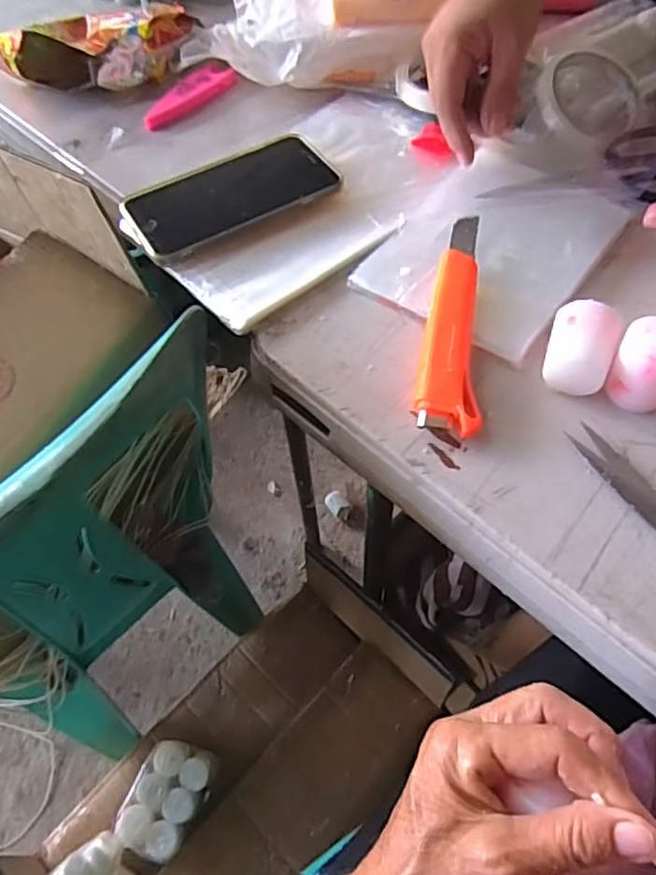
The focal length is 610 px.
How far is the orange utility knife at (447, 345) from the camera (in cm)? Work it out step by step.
Edges: (456, 221), (459, 446)
Actual size across the line of sight ≈ 14.2 cm
Size in pixels = √((459 − 456)² + (446 − 221)²) = 225 px
Distance = focal length × actual size ÷ size in pixels = 610 × 14.2 ÷ 225 = 38.5 cm
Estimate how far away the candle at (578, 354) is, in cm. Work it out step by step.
Edges: (597, 301), (565, 394)
Actual size across the line of sight ≈ 5.8 cm
Size in pixels = √((597 − 565)² + (394 − 301)²) = 98 px
Distance = focal length × actual size ÷ size in pixels = 610 × 5.8 ÷ 98 = 36.1 cm
